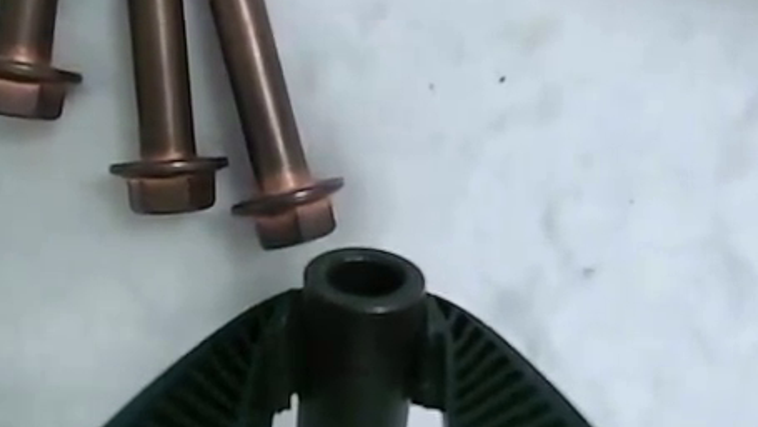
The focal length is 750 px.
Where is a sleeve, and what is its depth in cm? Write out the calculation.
Position in the image: (357, 391)
Edge pixels: (300, 366), (434, 372)
Size in pixels = sqrt((434 - 300)**2 + (372 - 366)**2) = 134 px
True size ~ 2.2 cm
Distance = focal length * true size / size in pixels = 750 * 2.2 / 134 = 12.3 cm
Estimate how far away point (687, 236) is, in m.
0.149
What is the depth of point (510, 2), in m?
0.142
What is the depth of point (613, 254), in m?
0.149
